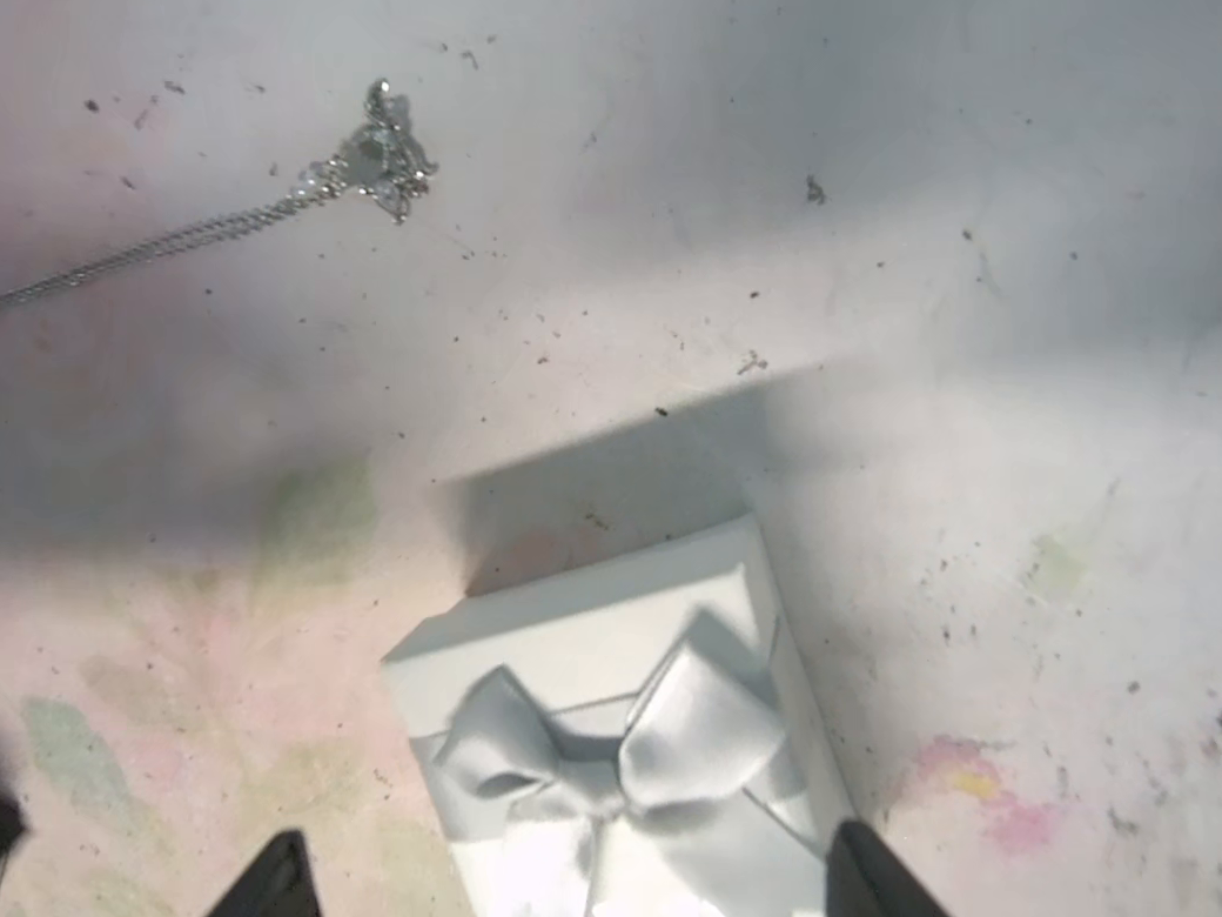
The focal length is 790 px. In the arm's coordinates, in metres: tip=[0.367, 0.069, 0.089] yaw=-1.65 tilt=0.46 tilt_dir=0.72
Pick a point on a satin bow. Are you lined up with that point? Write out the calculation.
Satin bow: pixel (662, 781)
Spot straight below the gripper: (633, 704)
Gap right in the picture ~ 0.005 m
Gap up in the picture ~ -0.011 m
Picture right, in the arm's axes = (cos(yaw), sin(yaw)) = (cos(-1.65), sin(-1.65)) = (-0.079, -0.997)
Picture up, in the arm's axes = (-sin(yaw), cos(yaw)) = (0.997, -0.079)
Move = gap right * picture right + gap up * picture up = 0.005 * (-0.079, -0.997) + (-0.011) * (0.997, -0.079) = (-0.011, -0.004) m
New position = tip + move = (0.367, 0.069) + (-0.011, -0.004) = (0.356, 0.065) m
Length of the move = sqrt((-0.011)**2 + (-0.004)**2) = 0.012 m
Lined up (within 0.02 m)? 0.012 < 0.02, so yes
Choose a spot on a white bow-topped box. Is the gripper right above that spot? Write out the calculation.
White bow-topped box: pixel (606, 702)
Spot straight below the gripper: (633, 704)
Gap right in the picture ~ -0.006 m
Gap up in the picture ~ -0.001 m
Picture right, in the arm's axes = (cos(yaw), sin(yaw)) = (cos(-1.65), sin(-1.65)) = (-0.079, -0.997)
Picture up, in the arm's axes = (-sin(yaw), cos(yaw)) = (0.997, -0.079)
Move = gap right * picture right + gap up * picture up = -0.006 * (-0.079, -0.997) + (-0.001) * (0.997, -0.079) = (-0.001, 0.006) m
New position = tip + move = (0.367, 0.069) + (-0.001, 0.006) = (0.366, 0.075) m
Length of the move = sqrt((-0.001)**2 + 0.006**2) = 0.006 m
Lined up (within 0.02 m)? 0.006 < 0.02, so yes
